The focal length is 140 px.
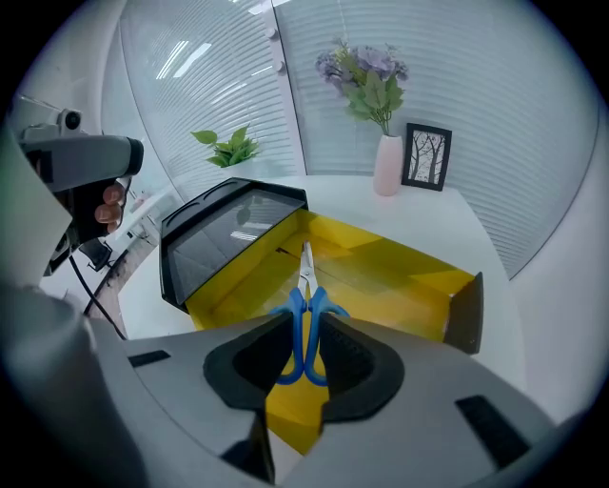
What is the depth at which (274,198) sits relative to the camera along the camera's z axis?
22.6 cm

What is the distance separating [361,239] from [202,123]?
762 millimetres

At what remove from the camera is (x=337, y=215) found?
0.905ft

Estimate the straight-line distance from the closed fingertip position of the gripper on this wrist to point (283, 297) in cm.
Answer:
6.4

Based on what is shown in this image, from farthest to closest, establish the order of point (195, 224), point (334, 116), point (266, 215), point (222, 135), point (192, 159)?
point (192, 159) > point (222, 135) > point (334, 116) > point (195, 224) > point (266, 215)

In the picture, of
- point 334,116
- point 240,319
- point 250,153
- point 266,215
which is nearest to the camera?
point 240,319

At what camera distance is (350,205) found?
29.4 centimetres

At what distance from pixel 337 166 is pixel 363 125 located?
14.5 centimetres

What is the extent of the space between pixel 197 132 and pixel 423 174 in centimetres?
58.7

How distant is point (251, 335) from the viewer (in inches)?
2.66

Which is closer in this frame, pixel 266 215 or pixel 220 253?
pixel 220 253

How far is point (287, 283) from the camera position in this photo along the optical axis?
178mm

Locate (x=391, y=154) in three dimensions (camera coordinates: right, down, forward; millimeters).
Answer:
(168, -172, 232)

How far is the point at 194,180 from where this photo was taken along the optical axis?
715 mm

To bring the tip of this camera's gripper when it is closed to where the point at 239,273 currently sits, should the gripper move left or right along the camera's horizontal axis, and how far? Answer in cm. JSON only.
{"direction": "left", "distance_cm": 8.0}

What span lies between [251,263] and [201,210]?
14.5 cm

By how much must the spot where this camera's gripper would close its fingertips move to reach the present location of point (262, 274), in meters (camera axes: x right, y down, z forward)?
(-0.053, -0.008, 0.085)

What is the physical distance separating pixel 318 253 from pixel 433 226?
22.2cm

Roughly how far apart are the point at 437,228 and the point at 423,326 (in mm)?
187

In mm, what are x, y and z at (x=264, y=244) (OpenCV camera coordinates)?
(-58, 3, 194)

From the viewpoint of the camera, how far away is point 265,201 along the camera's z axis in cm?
22.5

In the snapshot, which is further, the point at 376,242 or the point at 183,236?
the point at 183,236

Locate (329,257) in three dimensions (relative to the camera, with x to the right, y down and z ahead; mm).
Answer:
(34, 21, 198)

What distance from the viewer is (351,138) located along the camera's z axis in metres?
0.35

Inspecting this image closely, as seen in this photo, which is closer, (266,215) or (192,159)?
(266,215)

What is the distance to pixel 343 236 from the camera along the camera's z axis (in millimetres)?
193

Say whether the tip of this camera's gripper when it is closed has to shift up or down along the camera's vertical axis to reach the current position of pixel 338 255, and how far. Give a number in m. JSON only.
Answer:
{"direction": "up", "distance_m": 0.034}
